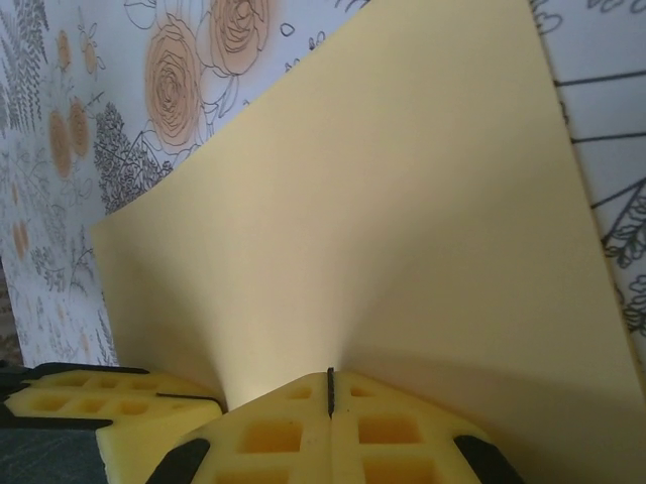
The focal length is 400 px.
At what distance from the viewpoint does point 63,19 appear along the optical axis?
0.631 ft

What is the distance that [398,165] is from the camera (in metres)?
0.076

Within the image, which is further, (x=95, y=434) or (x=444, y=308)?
(x=95, y=434)

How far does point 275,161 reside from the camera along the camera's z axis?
0.329ft

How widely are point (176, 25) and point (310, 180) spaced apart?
0.246ft

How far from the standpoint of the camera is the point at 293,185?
9.7cm

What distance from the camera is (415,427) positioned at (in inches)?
2.69

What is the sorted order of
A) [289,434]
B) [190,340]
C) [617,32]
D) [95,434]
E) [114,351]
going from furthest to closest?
[114,351] > [190,340] > [95,434] > [289,434] > [617,32]

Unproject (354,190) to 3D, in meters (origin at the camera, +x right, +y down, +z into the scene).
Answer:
(0.006, -0.011, 0.084)

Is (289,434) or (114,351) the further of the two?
(114,351)

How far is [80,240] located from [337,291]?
0.673 feet

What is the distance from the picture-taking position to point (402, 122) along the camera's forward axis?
7.4cm

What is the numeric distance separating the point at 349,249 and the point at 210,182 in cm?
5.8

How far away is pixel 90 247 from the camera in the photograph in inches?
8.72

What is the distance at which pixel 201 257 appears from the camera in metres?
0.133

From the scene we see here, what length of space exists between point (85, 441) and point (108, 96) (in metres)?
0.136

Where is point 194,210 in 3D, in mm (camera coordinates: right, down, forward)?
(-44, -11, 132)

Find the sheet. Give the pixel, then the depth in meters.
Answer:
[384,232], 0.081 meters
